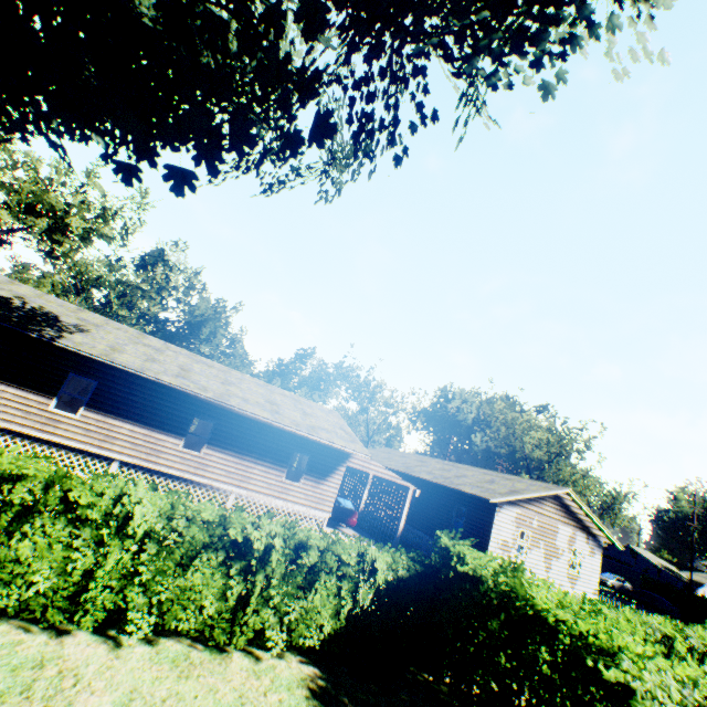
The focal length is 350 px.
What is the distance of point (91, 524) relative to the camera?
19.0 ft

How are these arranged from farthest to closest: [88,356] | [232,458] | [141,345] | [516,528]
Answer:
1. [516,528]
2. [141,345]
3. [232,458]
4. [88,356]

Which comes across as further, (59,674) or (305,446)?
(305,446)

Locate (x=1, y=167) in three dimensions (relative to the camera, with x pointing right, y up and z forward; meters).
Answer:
(-22.52, 11.91, 22.62)

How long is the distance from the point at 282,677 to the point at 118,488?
176 inches

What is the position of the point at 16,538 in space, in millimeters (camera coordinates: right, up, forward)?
(-5027, -2756, 5266)

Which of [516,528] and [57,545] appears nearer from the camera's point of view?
[57,545]

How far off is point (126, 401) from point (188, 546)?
10.9m

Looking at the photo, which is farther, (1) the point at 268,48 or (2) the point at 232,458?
(2) the point at 232,458

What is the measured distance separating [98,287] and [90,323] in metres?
43.0

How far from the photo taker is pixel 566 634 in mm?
5246

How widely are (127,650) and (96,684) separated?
859 millimetres

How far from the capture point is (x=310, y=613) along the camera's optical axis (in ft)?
22.9

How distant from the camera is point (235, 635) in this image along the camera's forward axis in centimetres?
710

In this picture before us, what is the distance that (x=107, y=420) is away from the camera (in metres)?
14.6

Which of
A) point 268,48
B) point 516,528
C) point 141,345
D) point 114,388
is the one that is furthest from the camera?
point 516,528

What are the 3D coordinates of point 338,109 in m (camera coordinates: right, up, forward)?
(-0.56, 9.07, 13.16)

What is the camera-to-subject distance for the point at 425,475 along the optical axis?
2495 centimetres

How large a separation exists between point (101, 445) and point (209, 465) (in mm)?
4307

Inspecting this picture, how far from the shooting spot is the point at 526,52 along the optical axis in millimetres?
6508

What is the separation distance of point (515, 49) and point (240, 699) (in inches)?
424

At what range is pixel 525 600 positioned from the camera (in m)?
5.99

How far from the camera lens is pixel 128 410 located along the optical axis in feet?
49.2
